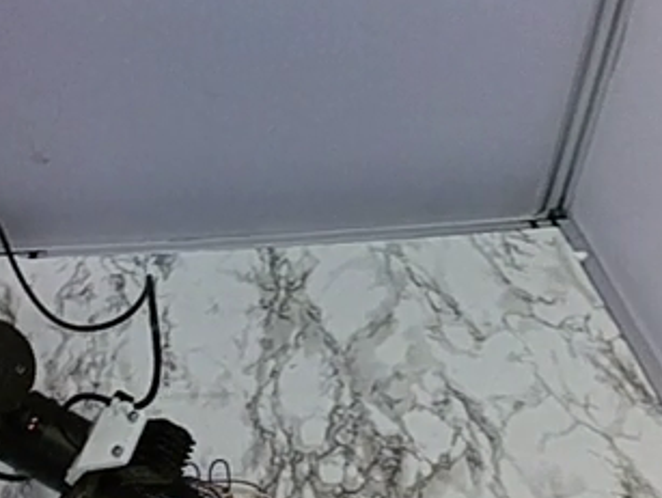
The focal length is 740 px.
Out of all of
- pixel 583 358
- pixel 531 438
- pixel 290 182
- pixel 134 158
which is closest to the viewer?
pixel 531 438

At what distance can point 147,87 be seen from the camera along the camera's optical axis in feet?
2.43

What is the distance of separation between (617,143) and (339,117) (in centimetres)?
31.7

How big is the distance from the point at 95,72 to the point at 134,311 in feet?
0.80

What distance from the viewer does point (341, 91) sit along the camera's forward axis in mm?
787

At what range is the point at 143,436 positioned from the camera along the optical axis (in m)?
0.43

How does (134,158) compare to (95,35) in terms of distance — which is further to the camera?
(134,158)

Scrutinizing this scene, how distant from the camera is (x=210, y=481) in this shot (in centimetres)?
60.3

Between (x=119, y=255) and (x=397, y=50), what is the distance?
1.230 ft

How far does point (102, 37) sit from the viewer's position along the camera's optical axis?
2.277 feet

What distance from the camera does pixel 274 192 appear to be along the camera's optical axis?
862 mm

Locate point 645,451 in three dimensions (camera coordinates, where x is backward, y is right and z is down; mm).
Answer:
(-646, 294, 197)

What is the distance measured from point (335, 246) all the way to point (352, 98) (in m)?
0.17

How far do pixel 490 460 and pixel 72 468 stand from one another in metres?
0.36

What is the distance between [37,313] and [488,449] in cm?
46.0

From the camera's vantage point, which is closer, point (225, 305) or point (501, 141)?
point (225, 305)

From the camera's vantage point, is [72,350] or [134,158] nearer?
[72,350]

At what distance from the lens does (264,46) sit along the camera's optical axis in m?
0.74

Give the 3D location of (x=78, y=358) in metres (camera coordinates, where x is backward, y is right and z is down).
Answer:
(-0.687, -0.243, 0.108)

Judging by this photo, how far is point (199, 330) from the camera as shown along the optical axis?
727mm

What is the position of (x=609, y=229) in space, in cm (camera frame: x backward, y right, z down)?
(-82.6, 32.3, -1.9)

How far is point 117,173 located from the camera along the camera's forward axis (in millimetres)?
802

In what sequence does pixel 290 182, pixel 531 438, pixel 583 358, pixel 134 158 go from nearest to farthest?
pixel 531 438 → pixel 583 358 → pixel 134 158 → pixel 290 182
